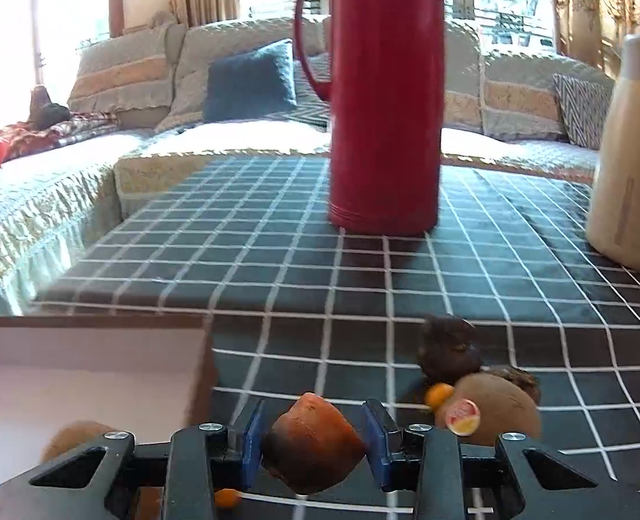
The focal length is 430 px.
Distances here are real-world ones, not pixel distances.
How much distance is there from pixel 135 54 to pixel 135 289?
207.2 cm

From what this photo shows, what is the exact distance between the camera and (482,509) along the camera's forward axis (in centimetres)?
18.4

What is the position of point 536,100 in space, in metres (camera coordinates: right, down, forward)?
(0.972, -0.745, 1.671)

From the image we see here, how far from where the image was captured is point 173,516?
0.063m

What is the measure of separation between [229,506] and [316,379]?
0.111 metres

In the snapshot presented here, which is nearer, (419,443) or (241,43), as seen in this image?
(419,443)

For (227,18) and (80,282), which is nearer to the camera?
(80,282)

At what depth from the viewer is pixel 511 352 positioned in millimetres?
294

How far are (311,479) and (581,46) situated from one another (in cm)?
262.7

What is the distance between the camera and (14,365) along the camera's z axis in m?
0.263

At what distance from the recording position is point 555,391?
261mm

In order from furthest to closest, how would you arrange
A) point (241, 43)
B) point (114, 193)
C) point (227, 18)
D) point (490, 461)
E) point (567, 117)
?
point (227, 18)
point (241, 43)
point (567, 117)
point (114, 193)
point (490, 461)

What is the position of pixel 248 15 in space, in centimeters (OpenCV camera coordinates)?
(-39.4, -138.9, 211.6)

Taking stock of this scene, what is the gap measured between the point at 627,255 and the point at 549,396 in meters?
0.254

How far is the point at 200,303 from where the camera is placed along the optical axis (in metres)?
0.339

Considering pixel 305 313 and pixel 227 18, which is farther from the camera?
pixel 227 18

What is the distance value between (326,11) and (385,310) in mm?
2281

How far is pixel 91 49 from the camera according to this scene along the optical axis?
2.003 m

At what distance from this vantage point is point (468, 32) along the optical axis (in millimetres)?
1718

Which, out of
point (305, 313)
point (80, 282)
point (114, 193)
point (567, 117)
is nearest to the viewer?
point (305, 313)

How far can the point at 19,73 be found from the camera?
2367 millimetres

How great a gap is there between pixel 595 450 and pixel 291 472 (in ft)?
0.702

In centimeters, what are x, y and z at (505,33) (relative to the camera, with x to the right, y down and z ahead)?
(105.0, -132.5, 204.5)
